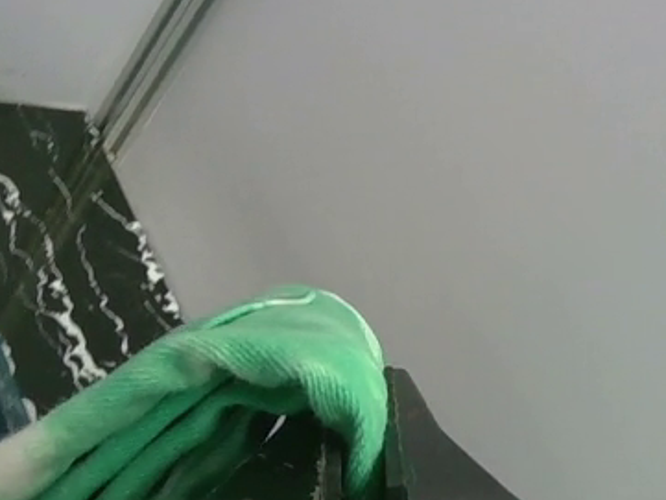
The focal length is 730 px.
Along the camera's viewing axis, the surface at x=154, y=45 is 645mm out.
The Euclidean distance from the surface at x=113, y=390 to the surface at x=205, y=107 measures 542mm.
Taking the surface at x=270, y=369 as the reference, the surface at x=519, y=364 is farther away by 339mm.
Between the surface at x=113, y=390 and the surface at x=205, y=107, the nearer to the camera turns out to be the surface at x=113, y=390.
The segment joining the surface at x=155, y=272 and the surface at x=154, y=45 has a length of 198mm.
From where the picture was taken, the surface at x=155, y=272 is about 629mm away.
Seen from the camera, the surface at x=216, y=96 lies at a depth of 616mm.
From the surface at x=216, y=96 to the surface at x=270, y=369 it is 540mm.
